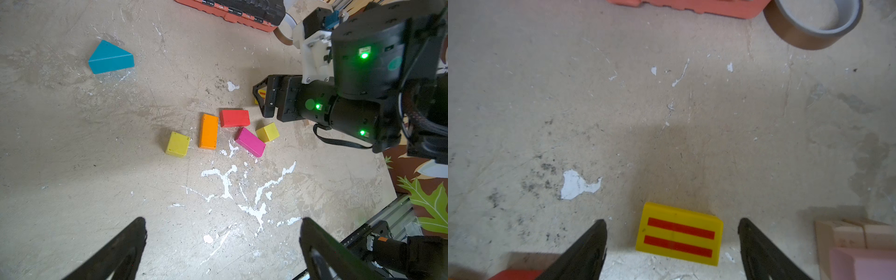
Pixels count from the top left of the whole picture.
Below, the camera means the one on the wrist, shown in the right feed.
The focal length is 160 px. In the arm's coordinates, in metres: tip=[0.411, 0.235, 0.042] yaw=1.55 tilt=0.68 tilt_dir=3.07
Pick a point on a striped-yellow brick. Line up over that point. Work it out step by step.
Striped-yellow brick: at (679, 235)
Where the gripper would land: (668, 221)
Offset right in the picture ≈ 0.008 m
Offset up in the picture ≈ -0.009 m
Picture right, in the arm's axes = (cos(yaw), sin(yaw)) = (cos(1.55), sin(1.55)) = (0.021, 1.000)
Picture up, in the arm's axes = (-sin(yaw), cos(yaw)) = (-1.000, 0.021)
Move = offset right × picture right + offset up × picture up = 0.008 × (0.021, 1.000) + (-0.009) × (-1.000, 0.021) = (0.009, 0.008) m
Target = tip + move = (0.411, 0.235) + (0.009, 0.008) = (0.420, 0.243) m
Distance to move = √(0.009² + 0.008²) = 0.012 m
Lined up already (within 0.02 m)? 0.012 < 0.02, so yes
